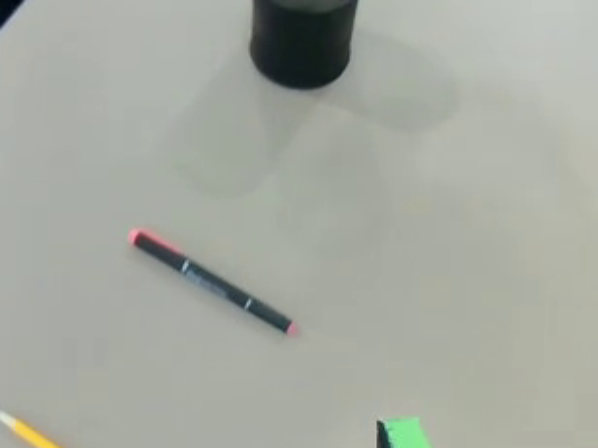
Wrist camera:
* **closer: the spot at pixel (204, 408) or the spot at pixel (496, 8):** the spot at pixel (204, 408)
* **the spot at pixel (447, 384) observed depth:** 482 mm
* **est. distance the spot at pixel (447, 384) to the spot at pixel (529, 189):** 170 mm
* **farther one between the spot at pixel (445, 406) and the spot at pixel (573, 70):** the spot at pixel (573, 70)
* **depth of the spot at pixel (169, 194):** 523 mm
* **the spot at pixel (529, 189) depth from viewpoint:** 542 mm
